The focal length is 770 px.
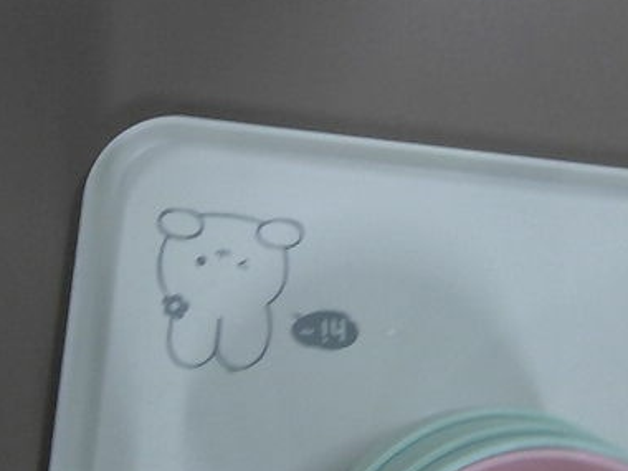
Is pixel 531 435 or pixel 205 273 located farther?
pixel 205 273

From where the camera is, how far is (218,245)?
318 millimetres

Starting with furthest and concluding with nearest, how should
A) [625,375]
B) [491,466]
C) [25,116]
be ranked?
[625,375] > [25,116] > [491,466]

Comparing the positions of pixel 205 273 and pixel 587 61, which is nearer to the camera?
pixel 205 273

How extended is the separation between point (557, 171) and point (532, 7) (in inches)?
2.89

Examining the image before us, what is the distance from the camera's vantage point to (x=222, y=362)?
12.58 inches

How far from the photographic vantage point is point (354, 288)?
1.076ft

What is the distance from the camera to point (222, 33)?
12.54 inches

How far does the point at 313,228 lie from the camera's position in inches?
12.79

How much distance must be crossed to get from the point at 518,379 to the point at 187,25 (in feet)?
0.680

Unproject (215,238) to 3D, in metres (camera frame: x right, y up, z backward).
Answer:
(-0.041, -0.001, -0.318)

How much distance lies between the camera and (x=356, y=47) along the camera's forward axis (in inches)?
12.91

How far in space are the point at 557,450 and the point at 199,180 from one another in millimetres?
170

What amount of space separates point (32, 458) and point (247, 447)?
0.283 feet

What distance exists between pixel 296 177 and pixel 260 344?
0.071m

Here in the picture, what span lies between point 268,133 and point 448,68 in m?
0.085

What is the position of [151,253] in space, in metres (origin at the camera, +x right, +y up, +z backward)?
(-0.067, -0.007, -0.314)

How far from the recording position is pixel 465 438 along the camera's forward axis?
0.934 ft

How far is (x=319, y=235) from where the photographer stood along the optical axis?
1.067ft

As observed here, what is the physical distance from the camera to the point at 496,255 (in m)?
0.338

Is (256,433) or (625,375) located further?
(625,375)

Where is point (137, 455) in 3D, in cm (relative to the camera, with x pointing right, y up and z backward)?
(-7.2, -8.9, -31.5)

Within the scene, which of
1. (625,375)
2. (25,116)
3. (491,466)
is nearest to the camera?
(491,466)
